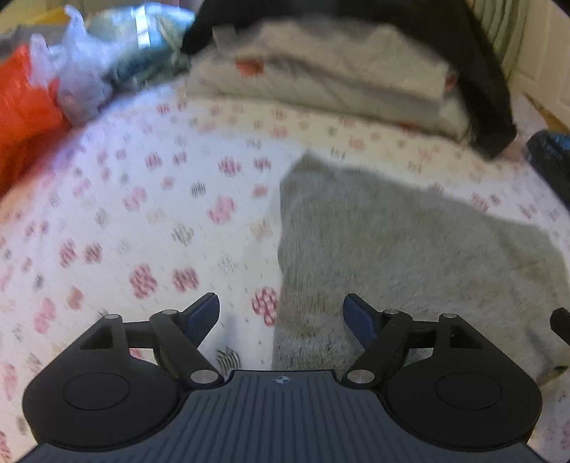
The camera is separated from the surface at (294, 69) by 379 mm.
The camera sees the surface at (384, 332) at a depth of 82 mm.
The surface at (172, 51) is at a depth of 553 mm.
The z-distance from the camera to the surface at (149, 79) is 563 mm.
The range from the camera to the surface at (71, 297) is 181 mm.
The picture puts the surface at (156, 141) at a depth of 357 mm.
Taking depth into account, the surface at (185, 93) and the surface at (384, 332) are 590 mm apart.
The distance between the lens and the surface at (185, 93) is 488 mm.
